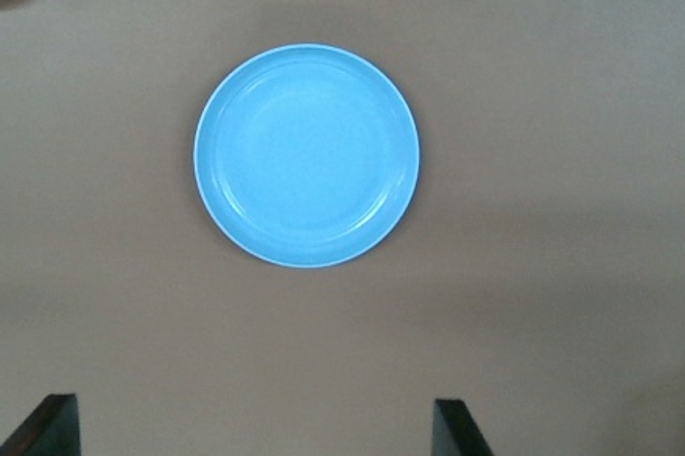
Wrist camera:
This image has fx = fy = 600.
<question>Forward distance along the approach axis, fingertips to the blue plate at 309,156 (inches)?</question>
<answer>about 15.5 inches</answer>
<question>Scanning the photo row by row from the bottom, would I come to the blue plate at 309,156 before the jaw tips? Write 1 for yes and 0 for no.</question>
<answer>0</answer>
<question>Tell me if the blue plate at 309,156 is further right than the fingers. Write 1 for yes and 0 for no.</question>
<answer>1</answer>
